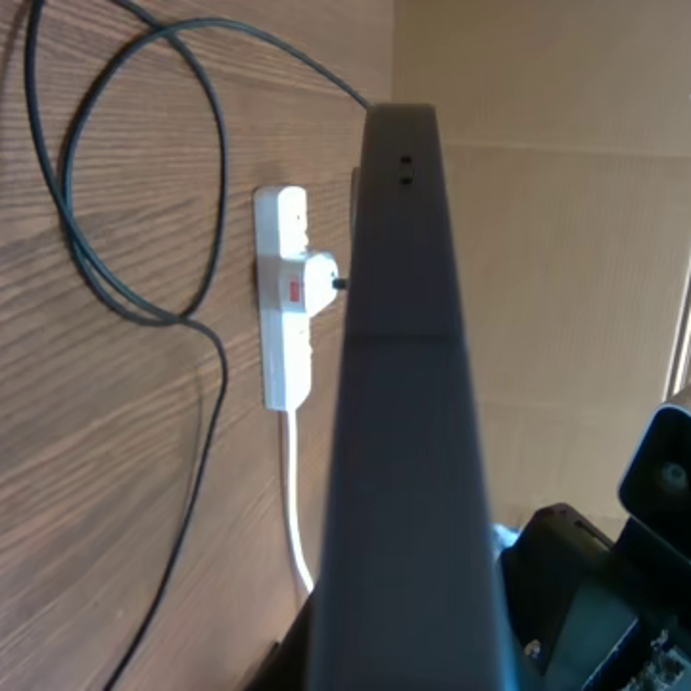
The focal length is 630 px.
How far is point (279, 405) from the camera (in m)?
0.59
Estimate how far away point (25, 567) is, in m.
0.33
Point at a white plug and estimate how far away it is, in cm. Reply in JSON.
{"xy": [300, 271], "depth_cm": 52.8}
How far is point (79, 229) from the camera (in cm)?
32.9
